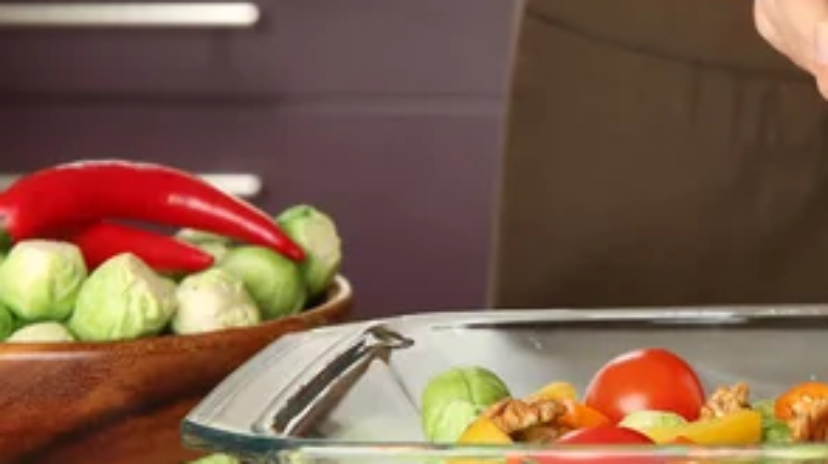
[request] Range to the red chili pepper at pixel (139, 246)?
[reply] 132 cm.
